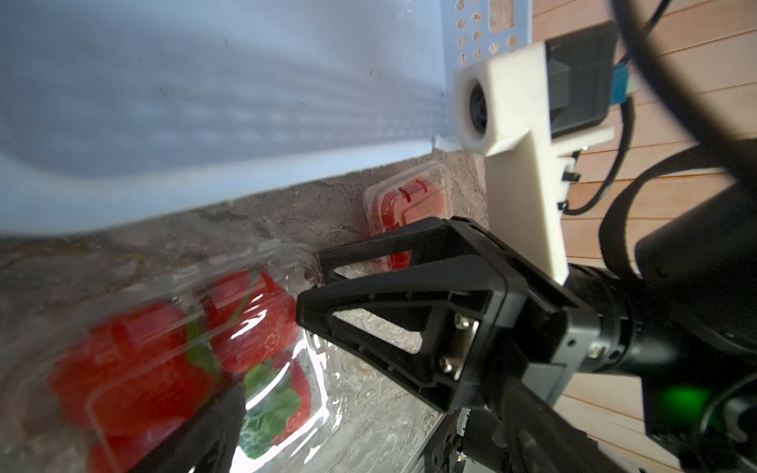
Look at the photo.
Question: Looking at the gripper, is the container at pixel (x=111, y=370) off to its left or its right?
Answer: left

